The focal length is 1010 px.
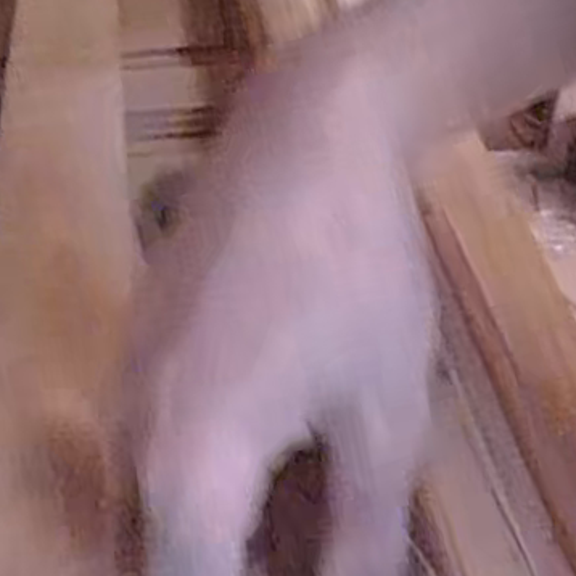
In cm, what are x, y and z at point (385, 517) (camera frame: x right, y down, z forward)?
(2.2, 5.2, 23.3)

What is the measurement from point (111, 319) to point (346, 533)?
0.161 m

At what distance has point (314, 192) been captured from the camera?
8.62 inches

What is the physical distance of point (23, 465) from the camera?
1.071 feet

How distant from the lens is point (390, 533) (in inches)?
9.24

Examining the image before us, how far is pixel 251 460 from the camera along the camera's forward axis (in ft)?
0.710

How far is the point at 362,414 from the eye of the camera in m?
0.224

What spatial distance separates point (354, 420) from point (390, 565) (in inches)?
1.49

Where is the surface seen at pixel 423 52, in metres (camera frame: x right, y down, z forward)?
(0.033, -0.056, 0.240)

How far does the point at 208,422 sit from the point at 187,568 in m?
0.031

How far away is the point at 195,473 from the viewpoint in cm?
21.4

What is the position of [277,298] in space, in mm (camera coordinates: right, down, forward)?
(-2, 2, 213)

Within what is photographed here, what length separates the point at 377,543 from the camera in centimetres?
23.2

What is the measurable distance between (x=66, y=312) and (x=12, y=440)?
0.060m

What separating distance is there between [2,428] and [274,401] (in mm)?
154

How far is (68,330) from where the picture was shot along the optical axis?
1.216 ft

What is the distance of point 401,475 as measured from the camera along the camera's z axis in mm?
235
